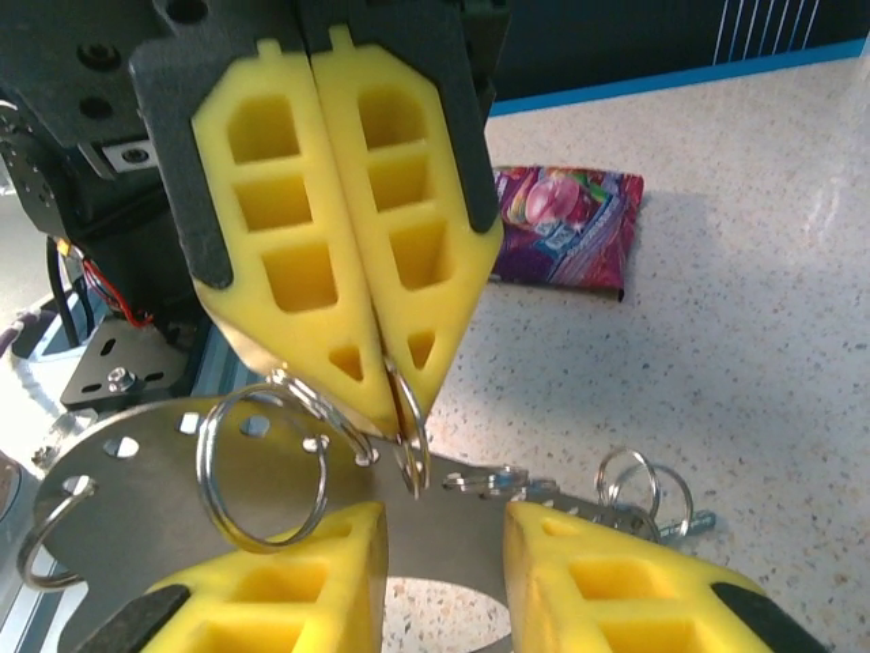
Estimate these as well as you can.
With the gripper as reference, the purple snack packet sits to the right.
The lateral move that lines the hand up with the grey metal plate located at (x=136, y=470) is 51 mm left.
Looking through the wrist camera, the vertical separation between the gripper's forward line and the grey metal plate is 13 mm up.
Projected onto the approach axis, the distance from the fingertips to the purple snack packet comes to 259 mm.
